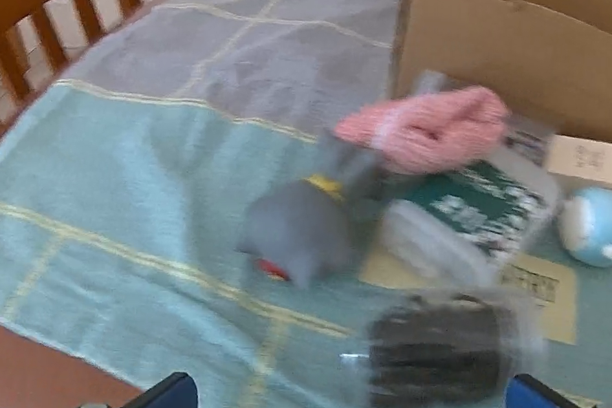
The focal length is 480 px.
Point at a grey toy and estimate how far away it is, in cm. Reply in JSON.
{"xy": [298, 236], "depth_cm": 21.7}
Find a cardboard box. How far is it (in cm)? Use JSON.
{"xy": [582, 46], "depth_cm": 24.8}
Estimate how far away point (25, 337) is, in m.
0.203
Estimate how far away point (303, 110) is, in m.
0.320
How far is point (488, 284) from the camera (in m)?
0.214
